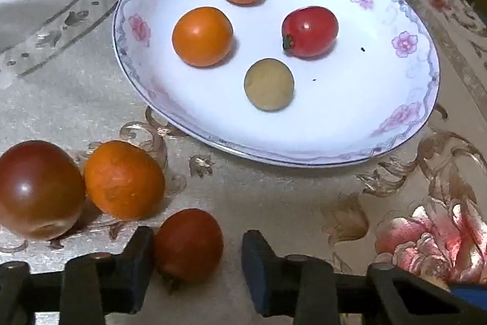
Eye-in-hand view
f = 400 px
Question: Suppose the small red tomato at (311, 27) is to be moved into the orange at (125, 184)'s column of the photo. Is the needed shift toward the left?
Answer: Yes.

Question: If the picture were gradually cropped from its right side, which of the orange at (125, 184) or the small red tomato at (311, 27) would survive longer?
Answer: The orange.

